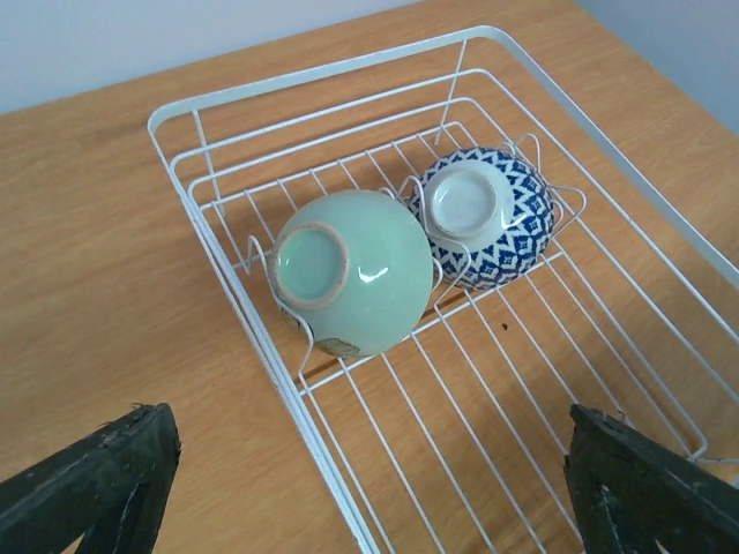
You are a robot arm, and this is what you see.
[request] In a per-half count of items, which half's total, left or right, does the blue bowl near (485, 219) not add to?
[reply] Left.
[request] Which way, left or right, should you tell someone standing in front of the camera and facing it to turn so the blue bowl near (485, 219) is straight ahead?
[reply] Left.
